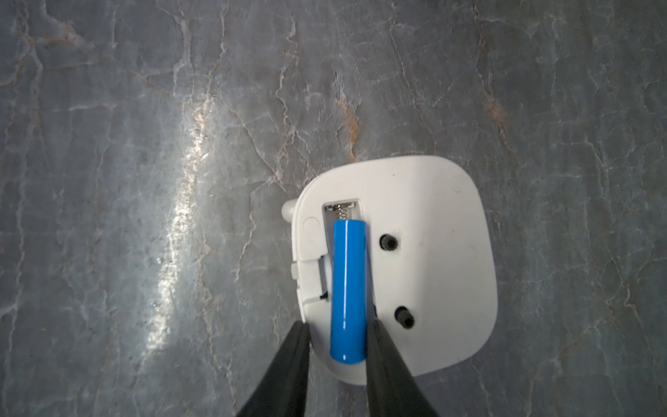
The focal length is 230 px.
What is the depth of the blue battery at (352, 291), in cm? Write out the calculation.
Physical size ≈ 1.2 cm
Edge pixels: (332, 291), (366, 292)
Size in pixels = √((366 - 332)² + (292 - 291)²) = 34 px
Depth = focal length × physical size / size in pixels = 230 × 1.2 / 34 = 8.1 cm
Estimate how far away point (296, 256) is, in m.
0.093
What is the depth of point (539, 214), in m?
0.157
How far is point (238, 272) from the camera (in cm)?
13.1
